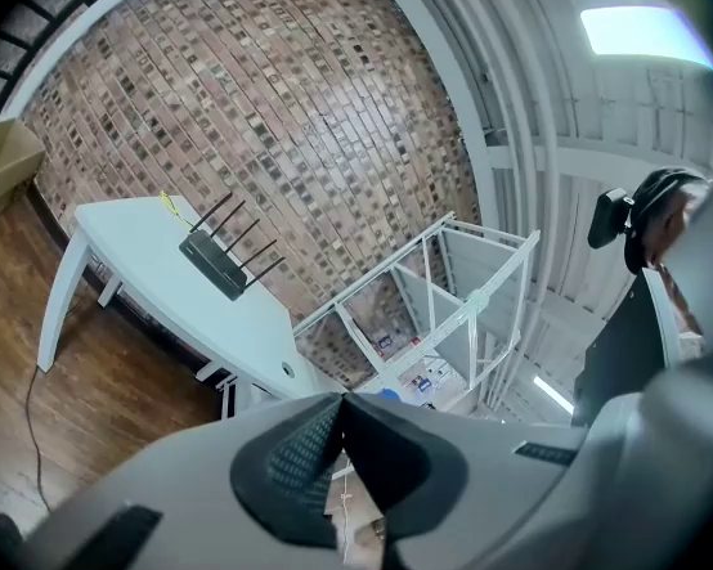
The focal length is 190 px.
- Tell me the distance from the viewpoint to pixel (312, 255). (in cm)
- 103.1 centimetres
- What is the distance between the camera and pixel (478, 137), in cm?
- 118.0 centimetres
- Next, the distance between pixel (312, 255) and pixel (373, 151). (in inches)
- 26.1 inches
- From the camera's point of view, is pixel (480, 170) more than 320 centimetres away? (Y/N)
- N
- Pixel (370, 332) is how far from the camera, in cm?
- 145.7 centimetres
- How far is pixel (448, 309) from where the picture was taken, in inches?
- 34.6 inches
